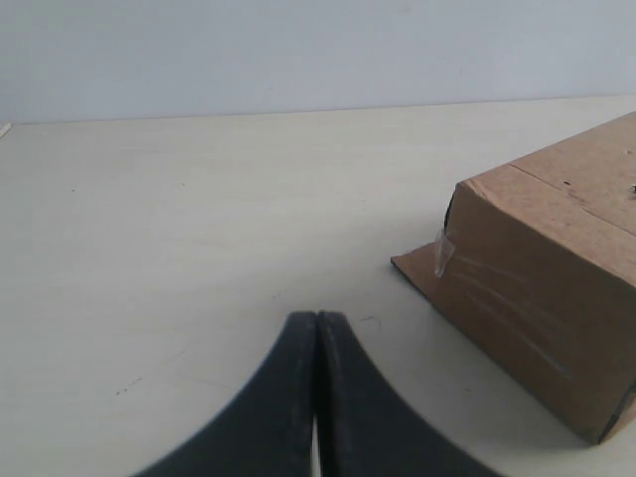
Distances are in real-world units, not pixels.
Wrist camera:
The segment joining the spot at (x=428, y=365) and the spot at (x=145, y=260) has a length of 23.6 cm.
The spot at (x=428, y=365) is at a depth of 31.3 cm.
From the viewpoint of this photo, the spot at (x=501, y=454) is 26.6 cm away.
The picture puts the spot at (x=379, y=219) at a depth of 44.8 cm.
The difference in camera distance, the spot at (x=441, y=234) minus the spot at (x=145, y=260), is -7.7 cm.
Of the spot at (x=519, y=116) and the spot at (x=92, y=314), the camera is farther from the spot at (x=519, y=116).
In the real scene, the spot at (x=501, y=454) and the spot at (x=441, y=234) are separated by 13.1 cm, point to point.
